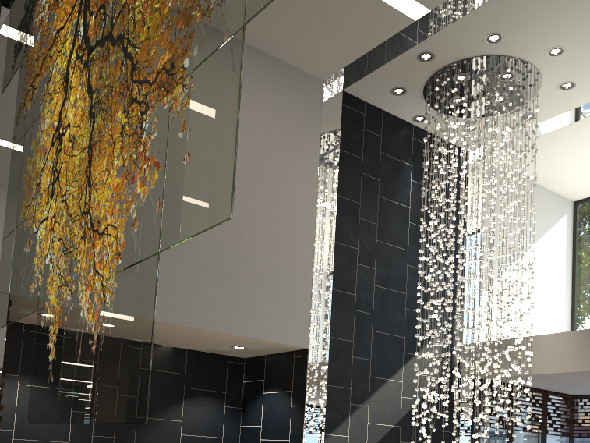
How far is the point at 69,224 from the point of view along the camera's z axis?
3110 millimetres

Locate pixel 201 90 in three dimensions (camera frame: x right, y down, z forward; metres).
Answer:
(-0.29, -0.39, 2.25)

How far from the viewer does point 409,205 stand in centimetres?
894

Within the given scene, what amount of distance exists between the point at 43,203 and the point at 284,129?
182 inches

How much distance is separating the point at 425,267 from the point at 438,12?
3027 mm

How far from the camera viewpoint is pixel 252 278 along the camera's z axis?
717 centimetres

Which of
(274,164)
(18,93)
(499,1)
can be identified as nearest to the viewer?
(18,93)

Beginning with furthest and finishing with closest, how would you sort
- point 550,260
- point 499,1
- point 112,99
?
1. point 550,260
2. point 499,1
3. point 112,99

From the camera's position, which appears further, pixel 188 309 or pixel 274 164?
pixel 274 164

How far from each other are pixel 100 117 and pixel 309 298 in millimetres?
4833

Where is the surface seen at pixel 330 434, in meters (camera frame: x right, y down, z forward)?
(0.42, 2.35, 7.30)

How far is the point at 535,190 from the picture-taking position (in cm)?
1076

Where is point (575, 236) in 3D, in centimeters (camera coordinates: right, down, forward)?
(447, 26, 1114)

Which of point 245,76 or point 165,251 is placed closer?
point 165,251

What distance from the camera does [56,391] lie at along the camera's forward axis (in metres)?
2.83

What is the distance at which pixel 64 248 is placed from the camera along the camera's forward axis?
10.2ft

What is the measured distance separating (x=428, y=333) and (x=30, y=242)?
4.70m

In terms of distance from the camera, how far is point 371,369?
7902mm

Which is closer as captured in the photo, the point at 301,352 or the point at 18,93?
the point at 18,93

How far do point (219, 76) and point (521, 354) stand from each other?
745 centimetres

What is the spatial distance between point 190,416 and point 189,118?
6071 millimetres

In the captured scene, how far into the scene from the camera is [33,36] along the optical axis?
4.34 m

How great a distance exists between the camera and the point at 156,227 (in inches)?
91.3
